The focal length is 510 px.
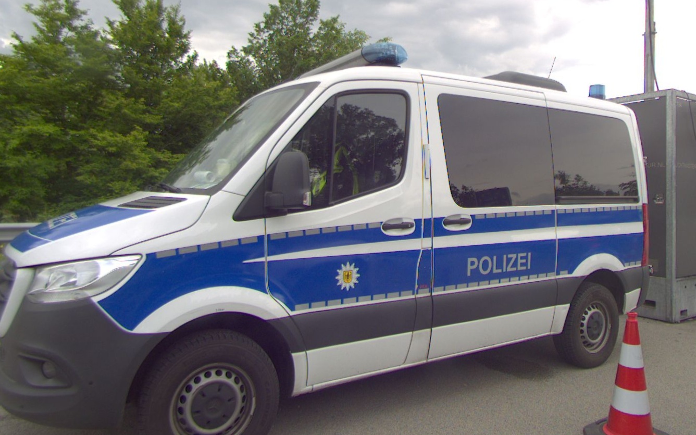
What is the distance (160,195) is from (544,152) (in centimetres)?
286

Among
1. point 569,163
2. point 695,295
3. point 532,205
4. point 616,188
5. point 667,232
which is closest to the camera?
point 532,205

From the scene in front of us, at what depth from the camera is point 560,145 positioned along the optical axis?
406 centimetres

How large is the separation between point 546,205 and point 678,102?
3.35 meters

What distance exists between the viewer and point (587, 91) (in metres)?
4.85

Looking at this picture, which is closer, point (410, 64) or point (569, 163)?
point (410, 64)

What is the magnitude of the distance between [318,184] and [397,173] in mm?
1605

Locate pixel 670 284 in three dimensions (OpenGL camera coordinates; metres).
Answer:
(3.84, -0.77, -5.89)

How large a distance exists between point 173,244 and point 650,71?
649 cm

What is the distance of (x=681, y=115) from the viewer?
5.94 m

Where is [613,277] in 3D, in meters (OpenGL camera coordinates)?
(2.42, -0.53, -4.55)

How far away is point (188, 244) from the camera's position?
2.62 metres

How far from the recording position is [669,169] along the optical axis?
19.2 ft

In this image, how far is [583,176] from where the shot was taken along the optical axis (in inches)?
167

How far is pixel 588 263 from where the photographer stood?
167 inches

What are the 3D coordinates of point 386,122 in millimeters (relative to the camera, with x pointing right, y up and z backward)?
(278, 654, -3625)

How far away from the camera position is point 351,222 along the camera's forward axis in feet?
10.3

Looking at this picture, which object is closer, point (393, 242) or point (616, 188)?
point (393, 242)

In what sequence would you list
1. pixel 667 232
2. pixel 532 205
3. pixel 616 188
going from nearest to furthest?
1. pixel 532 205
2. pixel 616 188
3. pixel 667 232

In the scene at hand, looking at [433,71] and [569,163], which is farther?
[569,163]

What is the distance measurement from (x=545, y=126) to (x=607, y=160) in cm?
90

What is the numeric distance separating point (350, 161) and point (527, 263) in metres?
1.70

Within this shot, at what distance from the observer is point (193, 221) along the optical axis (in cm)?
273
